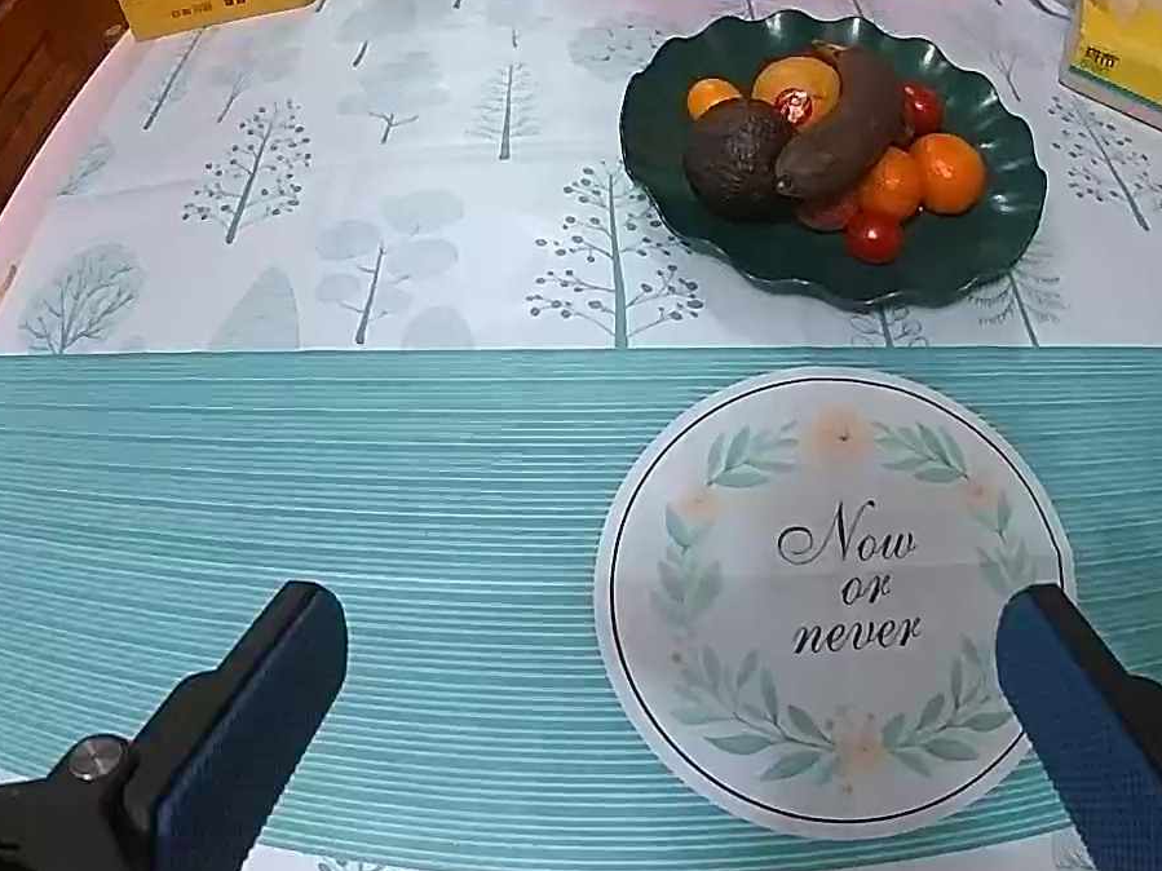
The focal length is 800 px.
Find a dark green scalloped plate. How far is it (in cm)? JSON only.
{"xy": [992, 256], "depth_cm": 38.1}
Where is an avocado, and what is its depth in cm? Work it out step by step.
Location: (733, 155)
Opposite edges: (724, 216), (745, 97)
Apparent span = √((745 - 724)² + (216 - 97)²) = 121 px
Actual span ≈ 5.9 cm
Depth = focal length · actual span / apparent span = 800 · 5.9 / 121 = 39.0 cm
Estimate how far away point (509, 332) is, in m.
0.369
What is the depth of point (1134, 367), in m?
0.365
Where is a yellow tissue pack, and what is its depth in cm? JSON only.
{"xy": [1153, 49], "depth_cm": 44.4}
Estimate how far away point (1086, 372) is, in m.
0.363
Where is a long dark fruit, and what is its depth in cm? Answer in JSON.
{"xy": [849, 116], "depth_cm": 36.3}
